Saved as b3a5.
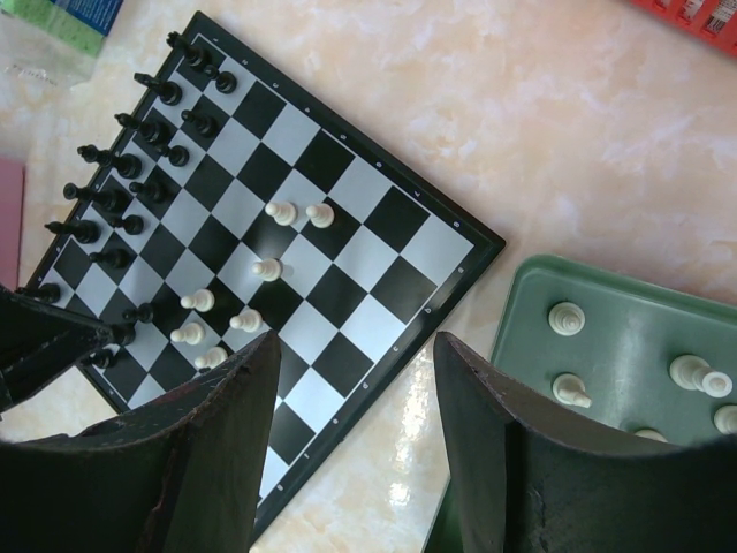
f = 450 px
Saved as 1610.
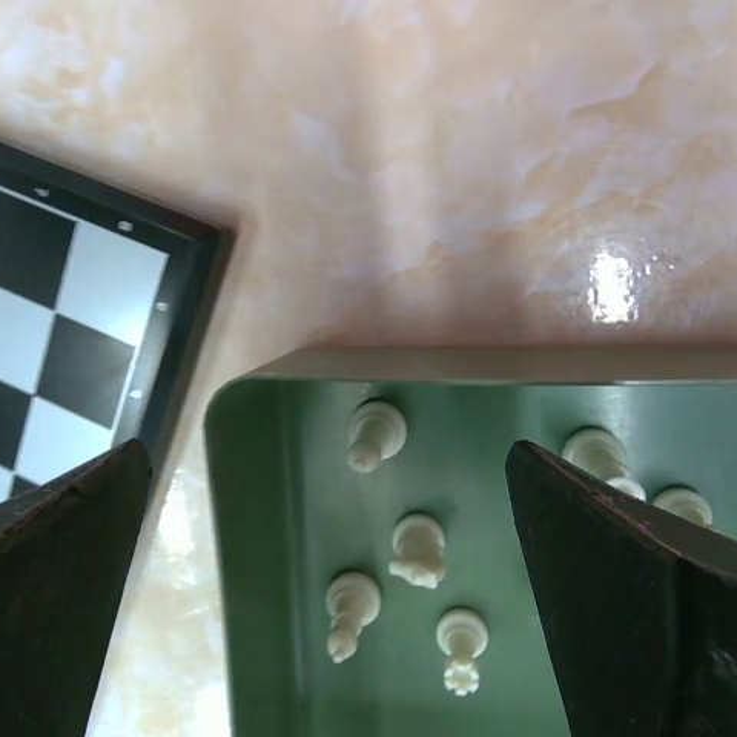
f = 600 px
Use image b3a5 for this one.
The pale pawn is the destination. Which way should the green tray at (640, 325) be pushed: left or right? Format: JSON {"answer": "left"}
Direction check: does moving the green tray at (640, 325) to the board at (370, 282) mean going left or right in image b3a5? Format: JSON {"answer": "left"}
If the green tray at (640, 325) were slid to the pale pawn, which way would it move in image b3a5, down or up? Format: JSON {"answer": "up"}
